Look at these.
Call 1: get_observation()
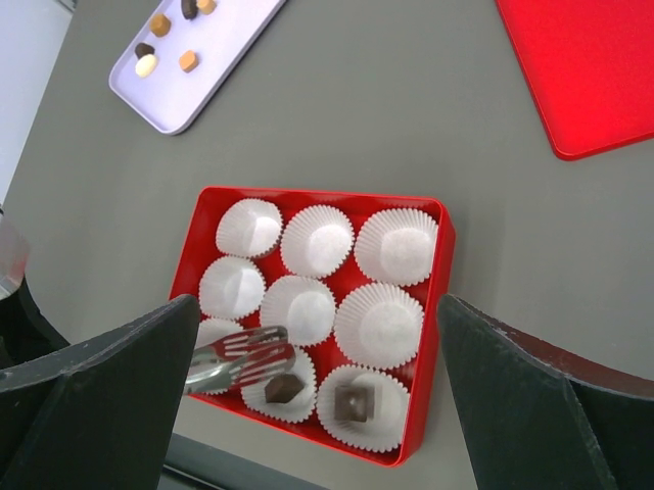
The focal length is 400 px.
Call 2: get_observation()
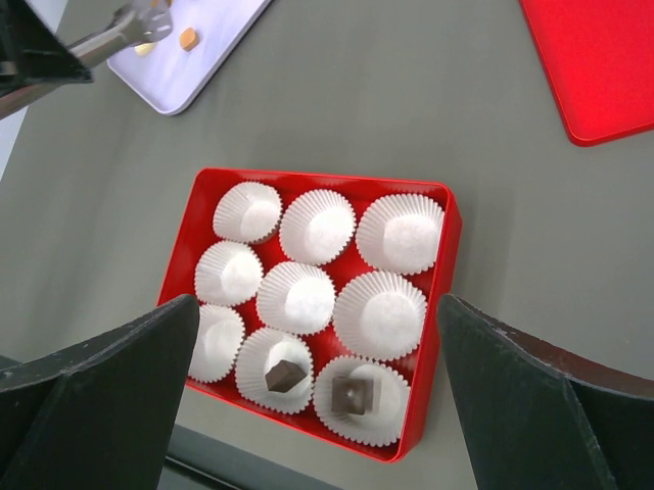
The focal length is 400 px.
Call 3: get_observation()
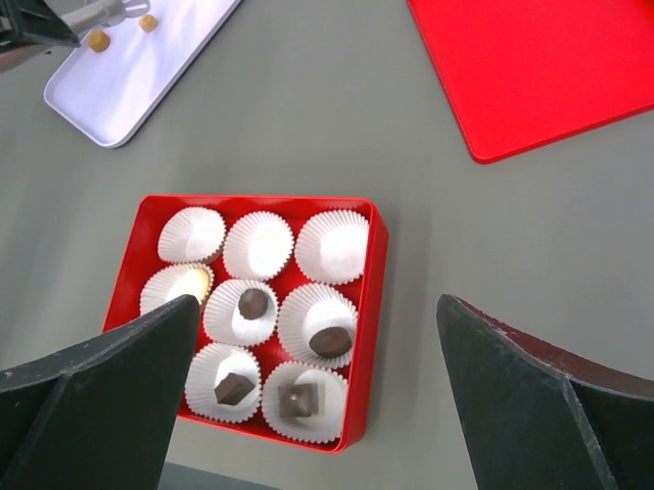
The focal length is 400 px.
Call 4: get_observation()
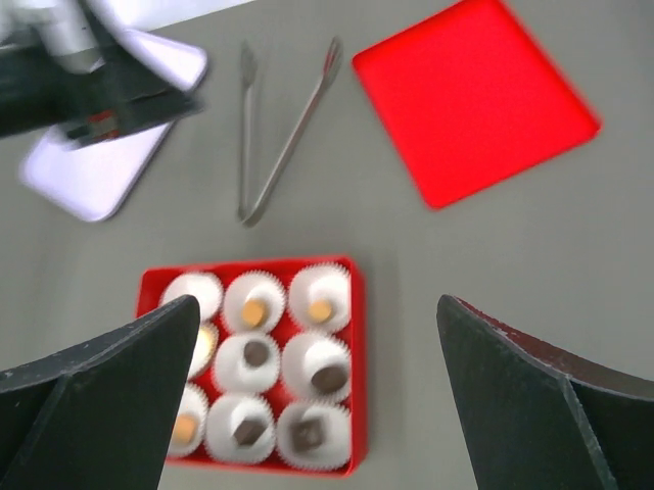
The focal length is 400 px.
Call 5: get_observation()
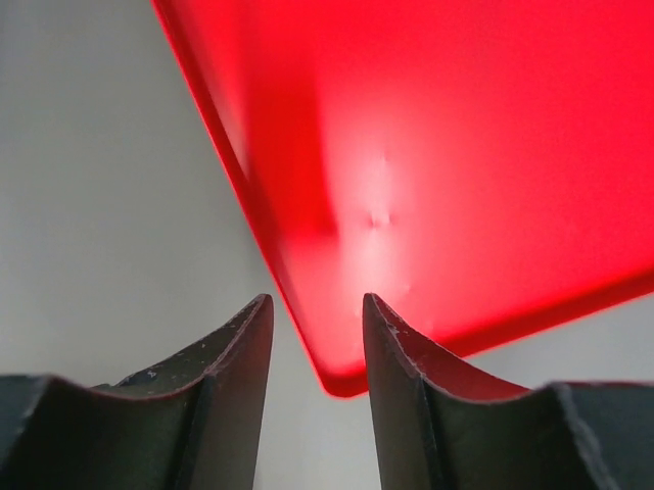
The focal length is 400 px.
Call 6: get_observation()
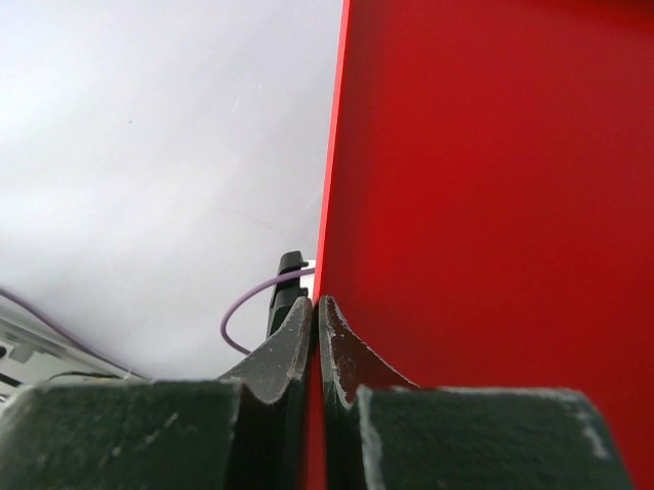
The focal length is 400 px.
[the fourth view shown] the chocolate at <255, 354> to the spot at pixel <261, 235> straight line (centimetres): 15
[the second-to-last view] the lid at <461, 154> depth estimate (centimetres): 17
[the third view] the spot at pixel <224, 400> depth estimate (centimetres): 35
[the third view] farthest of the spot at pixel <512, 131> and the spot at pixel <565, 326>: spot at pixel <512, 131>
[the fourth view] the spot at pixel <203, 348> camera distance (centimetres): 45
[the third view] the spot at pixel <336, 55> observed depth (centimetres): 47
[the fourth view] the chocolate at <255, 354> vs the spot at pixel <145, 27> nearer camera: chocolate at <255, 354>
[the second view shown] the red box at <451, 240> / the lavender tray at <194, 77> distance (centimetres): 41
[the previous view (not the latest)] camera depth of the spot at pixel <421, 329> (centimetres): 20
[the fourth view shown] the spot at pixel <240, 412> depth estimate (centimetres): 43
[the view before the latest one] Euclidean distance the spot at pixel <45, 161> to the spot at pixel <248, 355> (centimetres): 12
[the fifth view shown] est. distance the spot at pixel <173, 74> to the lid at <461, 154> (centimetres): 12
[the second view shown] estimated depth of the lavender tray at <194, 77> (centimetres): 52
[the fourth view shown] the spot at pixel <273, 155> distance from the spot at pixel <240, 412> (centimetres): 32
